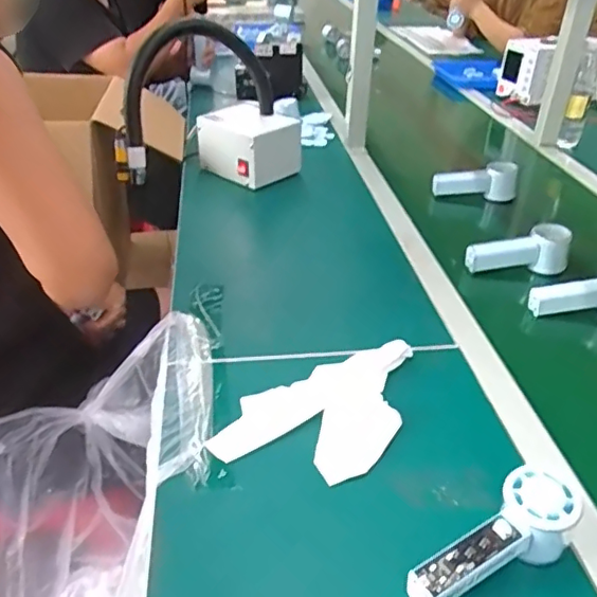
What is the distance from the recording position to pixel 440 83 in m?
1.936

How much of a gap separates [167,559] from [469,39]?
2.335m

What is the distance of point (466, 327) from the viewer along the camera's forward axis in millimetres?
755

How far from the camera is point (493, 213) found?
111.7cm

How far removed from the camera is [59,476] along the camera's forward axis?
2.556 ft

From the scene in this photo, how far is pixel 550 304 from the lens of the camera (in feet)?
2.587

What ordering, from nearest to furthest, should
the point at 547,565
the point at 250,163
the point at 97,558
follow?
the point at 547,565, the point at 97,558, the point at 250,163

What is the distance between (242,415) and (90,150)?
65.6cm

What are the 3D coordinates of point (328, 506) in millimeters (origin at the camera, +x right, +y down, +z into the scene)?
(27, 188, 537)

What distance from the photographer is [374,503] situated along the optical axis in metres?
0.539

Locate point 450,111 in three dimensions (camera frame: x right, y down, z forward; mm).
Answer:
(638, -785, 2493)

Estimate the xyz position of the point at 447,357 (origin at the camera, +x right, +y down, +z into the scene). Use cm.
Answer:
(17.7, 7.0, 70.6)

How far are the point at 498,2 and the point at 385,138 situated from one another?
66.8 centimetres

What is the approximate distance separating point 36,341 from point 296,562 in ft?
1.432

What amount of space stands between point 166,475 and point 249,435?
89 mm

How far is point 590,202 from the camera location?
1.345 meters

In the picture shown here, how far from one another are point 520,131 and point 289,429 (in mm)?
1227

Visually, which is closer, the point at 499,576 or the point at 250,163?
the point at 499,576

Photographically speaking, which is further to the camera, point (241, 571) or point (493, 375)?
point (493, 375)

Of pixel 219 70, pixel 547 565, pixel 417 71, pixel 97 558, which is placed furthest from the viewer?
pixel 417 71

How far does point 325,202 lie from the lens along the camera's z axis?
1.164m

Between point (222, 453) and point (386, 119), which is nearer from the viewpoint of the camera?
point (222, 453)

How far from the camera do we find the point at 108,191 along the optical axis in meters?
1.213
